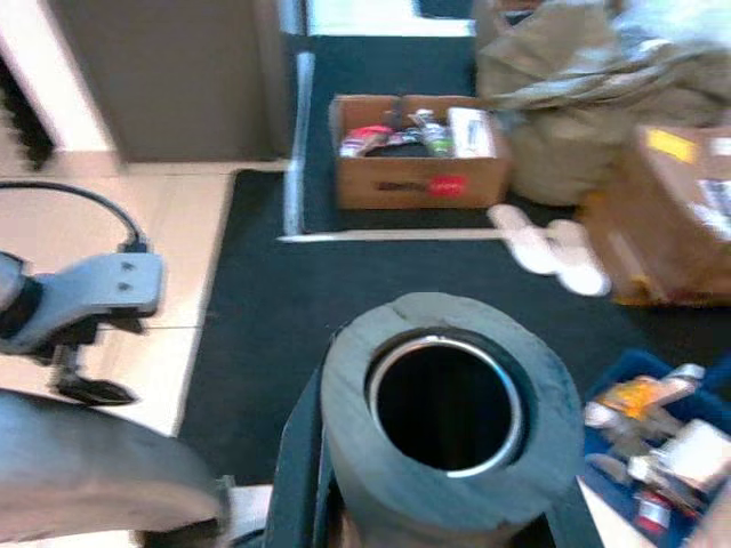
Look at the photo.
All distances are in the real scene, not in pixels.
[INFO] point (332, 391) / point (175, 409) distance: 99.8 cm
[INFO] point (720, 146) distance from viewpoint: 107.7 cm
[INFO] lens-to-point (175, 409) distance: 93.7 cm
[INFO] point (332, 391) z distance from camera: 6.1 cm
[INFO] point (708, 208) → point (362, 408) length: 118.6 cm
[INFO] point (362, 408) z-depth: 6.0 cm
[INFO] real distance point (720, 146) to point (596, 408): 69.6 cm
